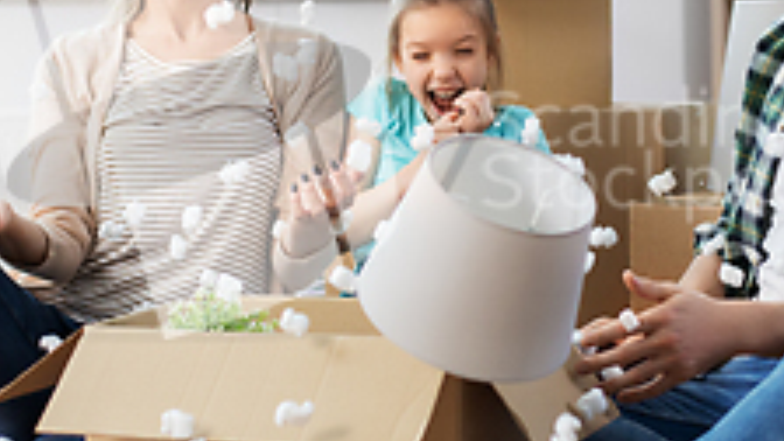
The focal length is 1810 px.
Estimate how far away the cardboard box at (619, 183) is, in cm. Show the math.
Endpoints: (615, 103), (613, 314)
Physical size ≈ 36.6 cm
Size in pixels = √((615 − 613)² + (314 − 103)²) = 211 px
Distance from the camera = focal length × physical size ÷ size in pixels = 1810 × 36.6 ÷ 211 = 314.0 cm
